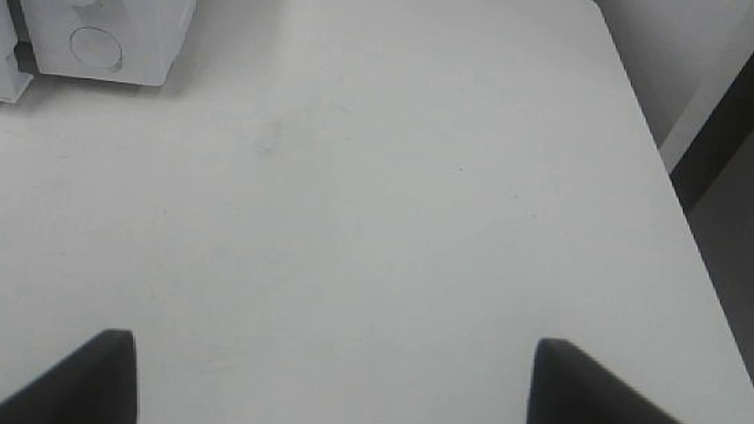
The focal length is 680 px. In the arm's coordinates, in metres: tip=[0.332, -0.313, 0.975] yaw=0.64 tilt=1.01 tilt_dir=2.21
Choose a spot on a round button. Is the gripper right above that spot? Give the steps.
Round button: at (96, 47)
Spot straight below the gripper: below the image
Offset right in the image ≈ -0.164 m
Offset up in the image ≈ 0.334 m
Image right, in the arm's axes = (cos(yaw), sin(yaw)) = (cos(0.64), sin(0.64)) = (0.802, 0.597)
Image up, in the arm's axes = (-sin(yaw), cos(yaw)) = (-0.597, 0.802)
Move = offset right × image right + offset up × image up = -0.164 × (0.802, 0.597) + 0.334 × (-0.597, 0.802) = (-0.331, 0.170) m
New position = tip + move = (0.332, -0.313) + (-0.331, 0.170) = (0.001, -0.143) m
Length of the move = √((-0.331)² + 0.170²) = 0.372 m
Lined up (within 0.02 m)? 0.372 ≥ 0.02, so no
